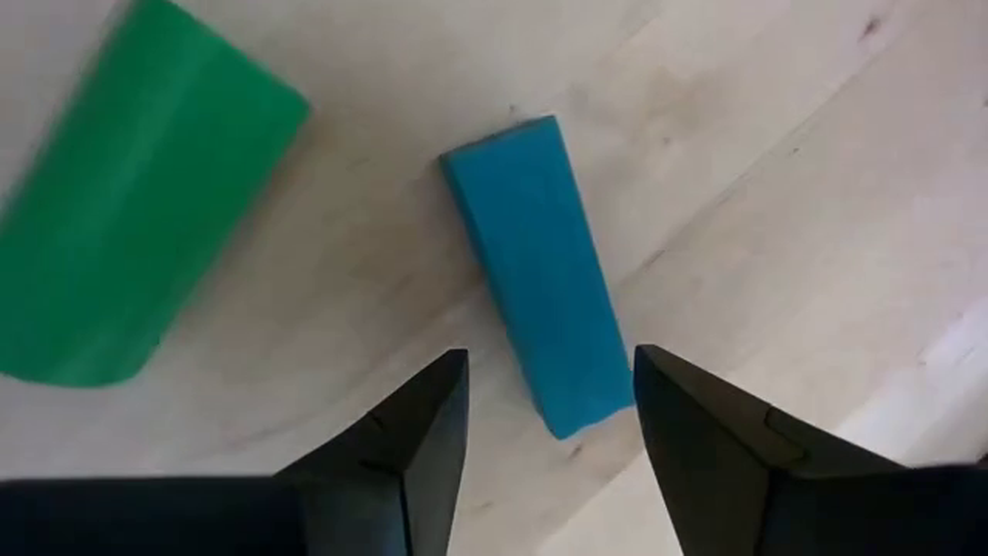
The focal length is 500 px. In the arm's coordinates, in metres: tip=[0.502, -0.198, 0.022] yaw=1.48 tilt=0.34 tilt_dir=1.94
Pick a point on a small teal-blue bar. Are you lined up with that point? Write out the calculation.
Small teal-blue bar: pixel (539, 267)
Where the gripper would land: (537, 355)
Offset right in the picture: about 0.000 m
Offset up in the picture: about 0.020 m
Picture right, in the arm's axes = (cos(yaw), sin(yaw)) = (cos(1.48), sin(1.48)) = (0.091, 0.996)
Picture up, in the arm's axes = (-sin(yaw), cos(yaw)) = (-0.996, 0.091)
Move = offset right * picture right + offset up * picture up = 0.000 * (0.091, 0.996) + 0.020 * (-0.996, 0.091) = (-0.020, 0.002) m
Target = tip + move = (0.502, -0.198) + (-0.020, 0.002) = (0.482, -0.196) m
Length of the move = sqrt((-0.020)^2 + 0.002^2) = 0.02010 m
Lined up (within 0.02 m)? 0.02010 >= 0.02, so no
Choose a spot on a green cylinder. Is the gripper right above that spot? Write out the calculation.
Green cylinder: pixel (131, 218)
Where the gripper would land: (537, 355)
Offset right in the picture: about -0.072 m
Offset up in the picture: about 0.034 m
Picture right, in the arm's axes = (cos(yaw), sin(yaw)) = (cos(1.48), sin(1.48)) = (0.091, 0.996)
Picture up, in the arm's axes = (-sin(yaw), cos(yaw)) = (-0.996, 0.091)
Move = offset right * picture right + offset up * picture up = -0.072 * (0.091, 0.996) + 0.034 * (-0.996, 0.091) = (-0.040, -0.069) m
Target = tip + move = (0.502, -0.198) + (-0.040, -0.069) = (0.462, -0.267) m
Length of the move = sqrt((-0.040)^2 + (-0.069)^2) = 0.080 m
Lined up (within 0.02 m)? 0.080 >= 0.02, so no
